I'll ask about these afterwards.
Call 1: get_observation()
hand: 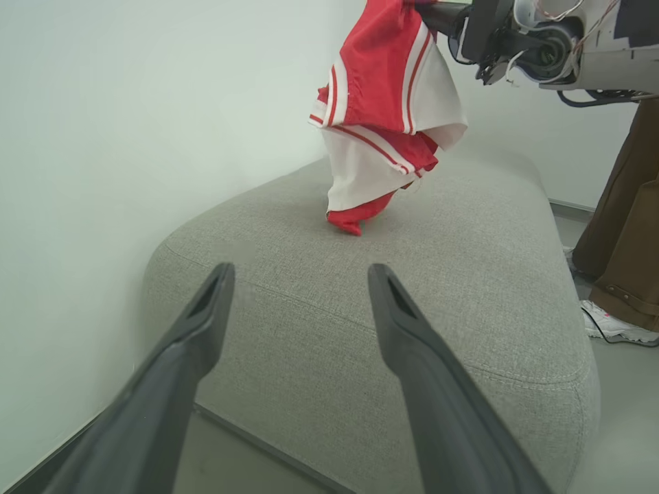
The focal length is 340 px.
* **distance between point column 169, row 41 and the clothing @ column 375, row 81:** 28.8 centimetres
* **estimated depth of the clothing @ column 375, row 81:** 34.0 centimetres
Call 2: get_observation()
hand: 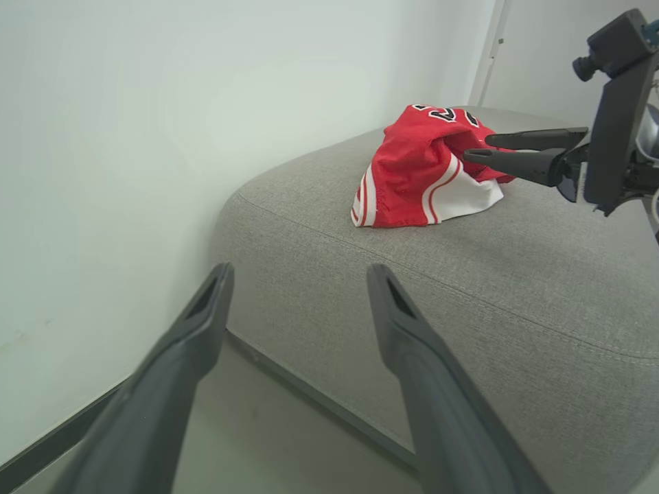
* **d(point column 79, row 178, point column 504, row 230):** 45.2 centimetres
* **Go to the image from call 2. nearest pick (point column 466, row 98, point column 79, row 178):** point column 79, row 178
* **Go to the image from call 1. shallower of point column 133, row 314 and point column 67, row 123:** point column 67, row 123
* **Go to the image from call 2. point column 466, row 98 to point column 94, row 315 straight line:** 128.4 centimetres
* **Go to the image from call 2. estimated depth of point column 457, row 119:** 36.2 centimetres
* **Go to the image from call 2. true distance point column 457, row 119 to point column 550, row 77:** 94.4 centimetres
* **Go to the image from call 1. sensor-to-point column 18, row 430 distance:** 35.1 centimetres
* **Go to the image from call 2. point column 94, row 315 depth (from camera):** 38.9 centimetres
